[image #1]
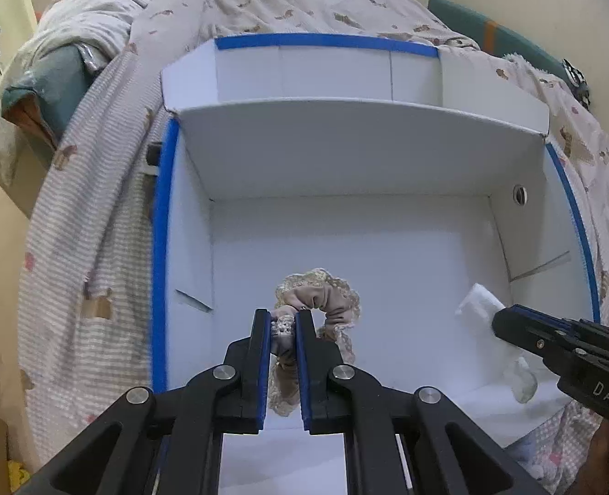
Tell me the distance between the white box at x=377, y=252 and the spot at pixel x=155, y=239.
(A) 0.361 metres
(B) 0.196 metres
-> B
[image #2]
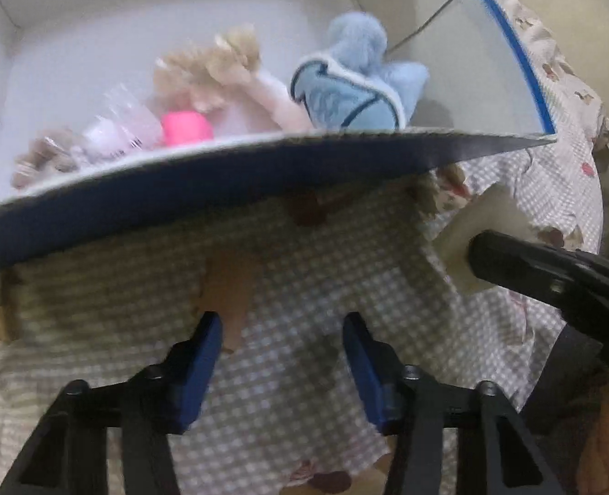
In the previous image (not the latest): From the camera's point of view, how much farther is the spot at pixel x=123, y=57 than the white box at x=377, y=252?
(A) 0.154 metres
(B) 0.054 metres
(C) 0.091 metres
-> C
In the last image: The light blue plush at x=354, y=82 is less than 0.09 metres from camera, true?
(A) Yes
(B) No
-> B
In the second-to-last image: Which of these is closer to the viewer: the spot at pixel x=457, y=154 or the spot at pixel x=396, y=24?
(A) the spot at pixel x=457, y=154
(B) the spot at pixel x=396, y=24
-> A
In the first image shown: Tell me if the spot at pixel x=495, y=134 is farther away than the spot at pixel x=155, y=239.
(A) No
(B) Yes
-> B
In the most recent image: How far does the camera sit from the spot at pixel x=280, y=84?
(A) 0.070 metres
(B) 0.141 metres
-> B
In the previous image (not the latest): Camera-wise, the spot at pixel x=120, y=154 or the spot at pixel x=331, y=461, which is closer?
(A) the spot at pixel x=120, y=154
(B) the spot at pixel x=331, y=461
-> B
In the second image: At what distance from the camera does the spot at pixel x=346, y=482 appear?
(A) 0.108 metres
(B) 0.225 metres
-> A
